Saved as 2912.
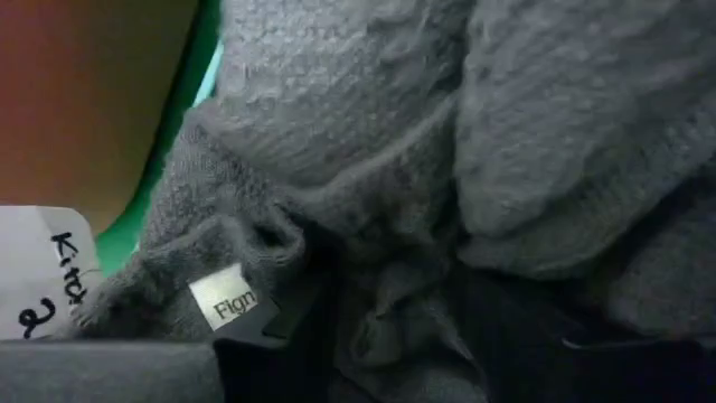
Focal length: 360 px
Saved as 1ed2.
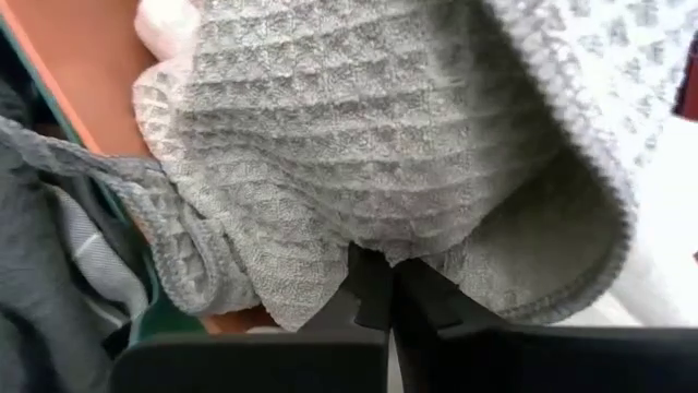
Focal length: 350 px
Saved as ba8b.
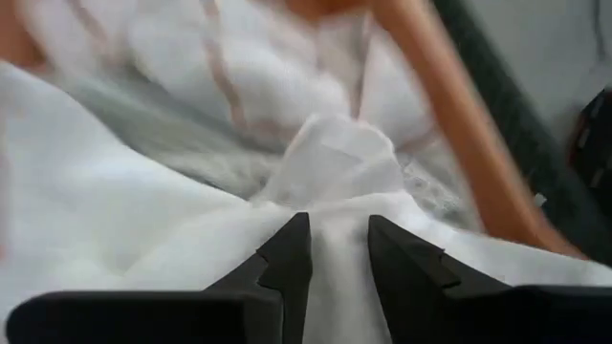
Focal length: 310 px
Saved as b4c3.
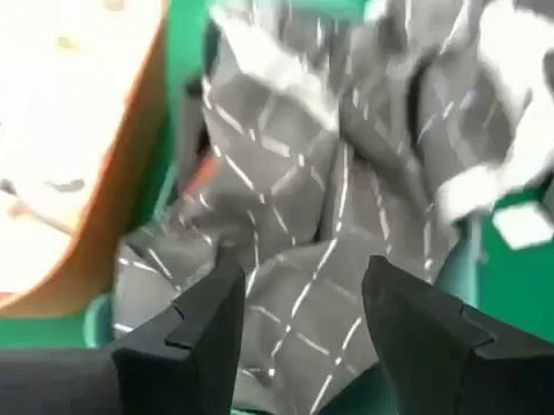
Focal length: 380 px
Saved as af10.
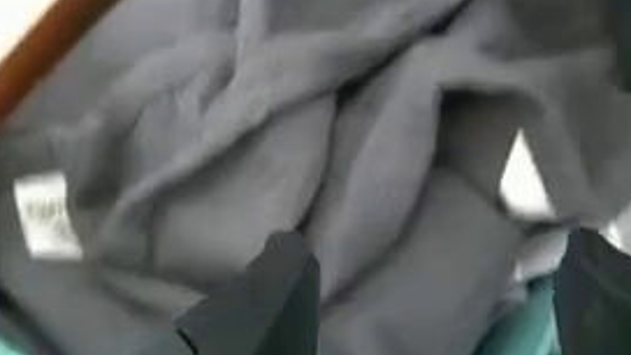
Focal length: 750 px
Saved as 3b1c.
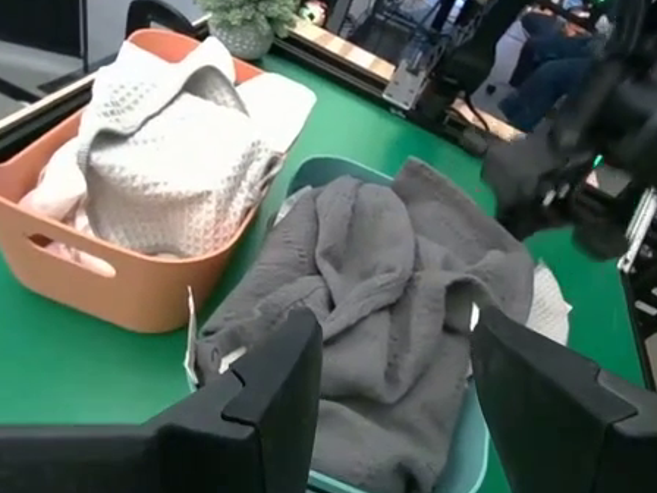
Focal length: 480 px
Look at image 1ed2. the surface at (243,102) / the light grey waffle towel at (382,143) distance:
35 mm.
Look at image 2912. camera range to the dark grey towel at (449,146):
71 mm.
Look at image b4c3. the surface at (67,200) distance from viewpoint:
218 mm.
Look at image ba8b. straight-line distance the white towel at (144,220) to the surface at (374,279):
87 mm.
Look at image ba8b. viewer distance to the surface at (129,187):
121 mm.
